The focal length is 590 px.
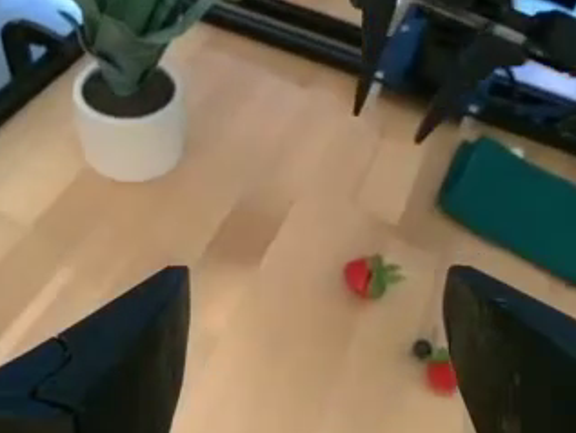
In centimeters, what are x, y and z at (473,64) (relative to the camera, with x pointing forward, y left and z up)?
(35.6, -11.2, 9.2)

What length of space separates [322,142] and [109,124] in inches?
8.68

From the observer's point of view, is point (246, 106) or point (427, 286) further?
point (246, 106)

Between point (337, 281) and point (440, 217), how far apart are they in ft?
0.433

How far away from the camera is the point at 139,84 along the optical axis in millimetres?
501

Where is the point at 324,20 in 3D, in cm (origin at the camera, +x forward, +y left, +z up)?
(71.8, -4.4, 24.1)

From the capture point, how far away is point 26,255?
473mm

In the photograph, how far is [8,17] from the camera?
2.153m

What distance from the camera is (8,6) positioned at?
219.6cm

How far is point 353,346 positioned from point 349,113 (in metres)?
0.277

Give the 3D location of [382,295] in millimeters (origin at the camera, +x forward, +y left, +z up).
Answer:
(496, -78, -65)

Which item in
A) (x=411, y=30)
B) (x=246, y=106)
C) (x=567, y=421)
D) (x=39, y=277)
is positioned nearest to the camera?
(x=567, y=421)

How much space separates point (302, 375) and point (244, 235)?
0.135 meters

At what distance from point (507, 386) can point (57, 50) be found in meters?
0.628

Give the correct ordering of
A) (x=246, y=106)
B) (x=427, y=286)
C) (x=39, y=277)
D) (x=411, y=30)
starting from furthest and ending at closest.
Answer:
1. (x=411, y=30)
2. (x=246, y=106)
3. (x=427, y=286)
4. (x=39, y=277)

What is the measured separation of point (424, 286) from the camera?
0.508 metres

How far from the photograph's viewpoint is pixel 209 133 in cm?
59.0

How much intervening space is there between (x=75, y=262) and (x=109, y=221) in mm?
50

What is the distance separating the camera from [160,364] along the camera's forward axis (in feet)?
0.285

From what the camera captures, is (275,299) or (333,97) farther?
(333,97)

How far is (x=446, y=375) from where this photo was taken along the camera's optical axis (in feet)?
1.471

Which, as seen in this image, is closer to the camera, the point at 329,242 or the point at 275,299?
the point at 275,299

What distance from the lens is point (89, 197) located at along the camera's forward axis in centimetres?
51.8
